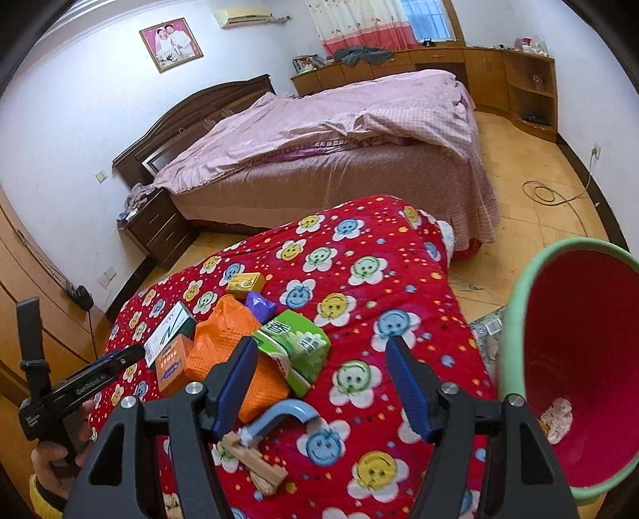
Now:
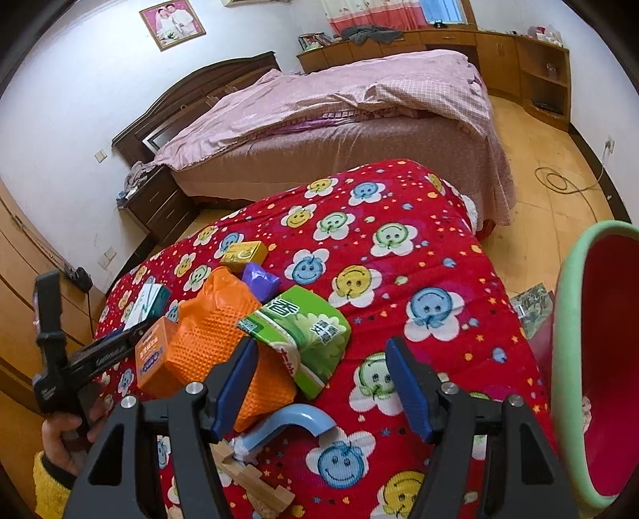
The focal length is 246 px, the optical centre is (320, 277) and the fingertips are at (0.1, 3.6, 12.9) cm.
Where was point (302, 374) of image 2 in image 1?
[293, 377]
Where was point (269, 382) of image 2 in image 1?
[267, 382]
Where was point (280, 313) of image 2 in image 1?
[275, 332]
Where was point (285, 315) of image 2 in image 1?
[279, 333]
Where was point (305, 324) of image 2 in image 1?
[294, 339]
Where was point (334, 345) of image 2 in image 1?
[317, 355]
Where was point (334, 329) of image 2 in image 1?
[316, 343]
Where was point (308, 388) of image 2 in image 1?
[298, 387]
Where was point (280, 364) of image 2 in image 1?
[276, 369]
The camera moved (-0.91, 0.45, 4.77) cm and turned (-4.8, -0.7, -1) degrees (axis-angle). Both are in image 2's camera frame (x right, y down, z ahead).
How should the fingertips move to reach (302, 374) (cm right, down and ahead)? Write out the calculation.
In image 1: (293, 377)
Lens distortion: too large to triangulate
Estimated depth: about 12.7 cm
Right of the camera: about -0.9 cm
Down from the camera: about 5.3 cm
Offset = (right, down, depth) - fingertips = (-0.9, 5.3, 12.7) - (0.1, 3.6, 12.9) = (-1.0, 1.7, -0.2) cm
Between the fingers? maybe
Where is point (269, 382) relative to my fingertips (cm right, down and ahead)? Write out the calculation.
In image 1: (267, 382)
Lens distortion: too large to triangulate
Estimated depth: about 12.5 cm
Right of the camera: about -2.8 cm
Down from the camera: about 5.8 cm
Offset = (right, down, depth) - fingertips = (-2.8, 5.8, 12.5) - (0.1, 3.6, 12.9) = (-2.9, 2.2, -0.4) cm
Between the fingers? no
